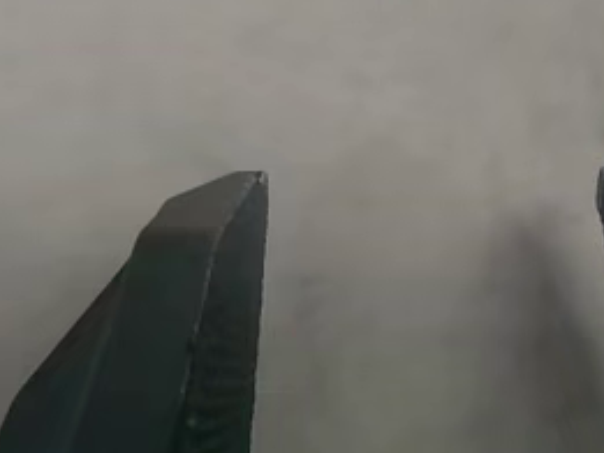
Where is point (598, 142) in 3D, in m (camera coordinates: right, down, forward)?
(0.037, -0.010, 0.111)

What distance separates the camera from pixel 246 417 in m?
0.095

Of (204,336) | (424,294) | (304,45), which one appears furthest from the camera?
(304,45)

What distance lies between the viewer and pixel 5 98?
11.8 cm

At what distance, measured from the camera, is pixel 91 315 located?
7.6 cm

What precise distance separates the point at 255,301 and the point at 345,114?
2.7 centimetres

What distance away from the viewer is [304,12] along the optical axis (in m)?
0.127

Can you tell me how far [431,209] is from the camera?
4.19 inches

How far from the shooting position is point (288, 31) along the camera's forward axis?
125 mm

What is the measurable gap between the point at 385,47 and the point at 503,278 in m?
0.040

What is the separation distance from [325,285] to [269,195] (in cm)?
1.5

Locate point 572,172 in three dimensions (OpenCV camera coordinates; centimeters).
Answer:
(3.2, -0.7, 10.8)

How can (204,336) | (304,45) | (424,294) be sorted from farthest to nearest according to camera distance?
(304,45) > (424,294) > (204,336)

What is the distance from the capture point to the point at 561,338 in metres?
0.091

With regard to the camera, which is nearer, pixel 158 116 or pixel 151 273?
pixel 151 273

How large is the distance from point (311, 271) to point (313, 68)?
1.30 inches

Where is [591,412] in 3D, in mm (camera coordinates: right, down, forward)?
(26, 17, 84)

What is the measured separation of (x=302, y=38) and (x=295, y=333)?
4.7 centimetres

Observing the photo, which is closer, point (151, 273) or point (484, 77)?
point (151, 273)

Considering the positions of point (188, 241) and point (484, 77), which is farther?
point (484, 77)

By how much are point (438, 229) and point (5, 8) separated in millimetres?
69

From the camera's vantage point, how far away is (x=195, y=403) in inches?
2.68

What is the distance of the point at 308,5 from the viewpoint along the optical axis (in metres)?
0.128
